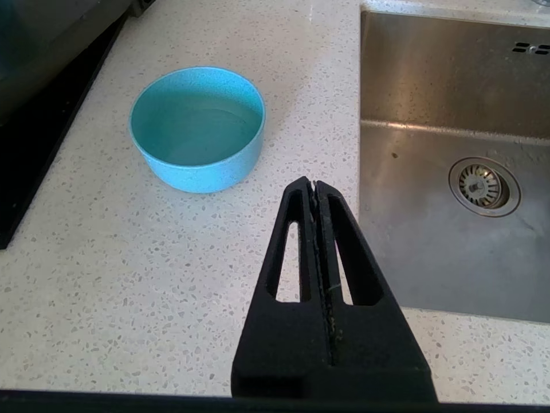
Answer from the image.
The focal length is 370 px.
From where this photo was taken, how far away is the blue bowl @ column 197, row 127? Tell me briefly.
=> Roughly 34.3 centimetres.
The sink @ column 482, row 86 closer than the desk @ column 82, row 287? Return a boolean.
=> False
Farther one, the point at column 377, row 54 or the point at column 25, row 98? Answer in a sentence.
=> It's the point at column 377, row 54.
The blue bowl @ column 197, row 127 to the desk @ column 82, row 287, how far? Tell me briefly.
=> Roughly 16.6 centimetres in a straight line.
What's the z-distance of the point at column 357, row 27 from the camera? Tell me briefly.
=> Roughly 41.8 centimetres from the viewpoint.
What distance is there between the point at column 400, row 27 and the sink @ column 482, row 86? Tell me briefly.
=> Roughly 13.9 centimetres.
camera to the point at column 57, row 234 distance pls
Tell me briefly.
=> 30.0 centimetres from the camera.
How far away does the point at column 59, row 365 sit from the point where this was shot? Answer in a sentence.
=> That's 25.2 centimetres.
